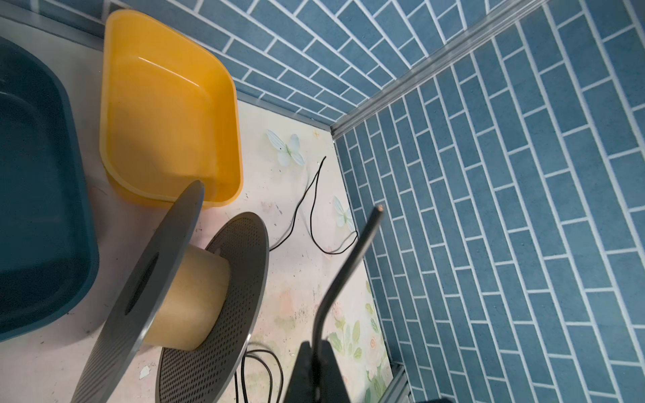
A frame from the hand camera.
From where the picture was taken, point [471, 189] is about 54.5 centimeters away.
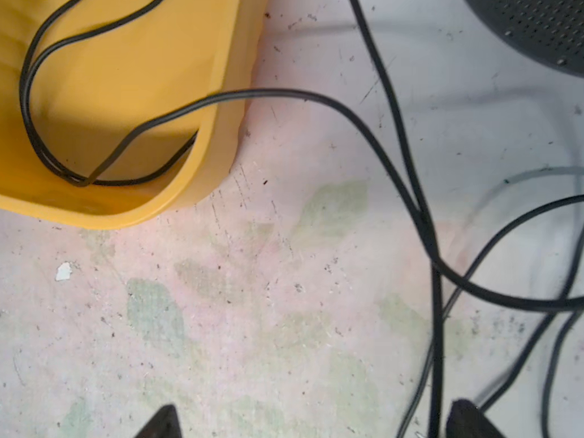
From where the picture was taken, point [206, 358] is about 22.6 centimeters away.
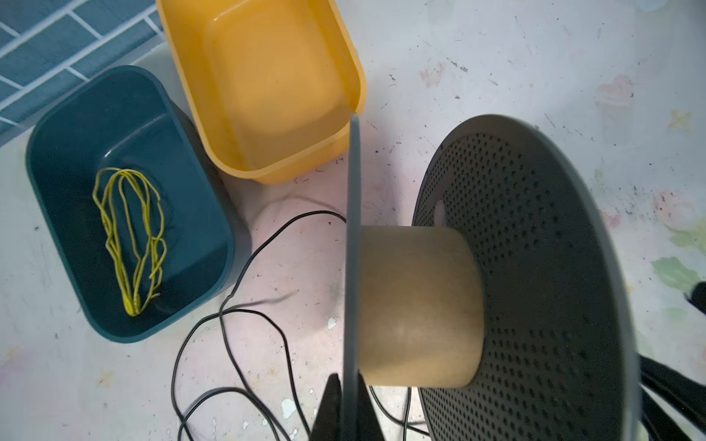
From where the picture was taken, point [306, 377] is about 27.8 centimeters away.
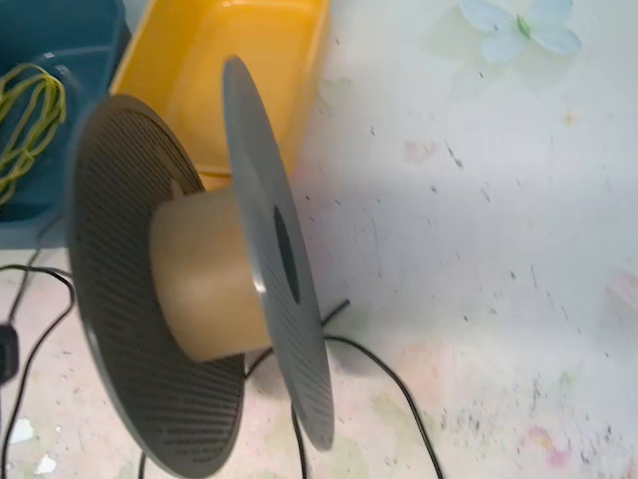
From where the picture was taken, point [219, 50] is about 45.4 centimeters away.
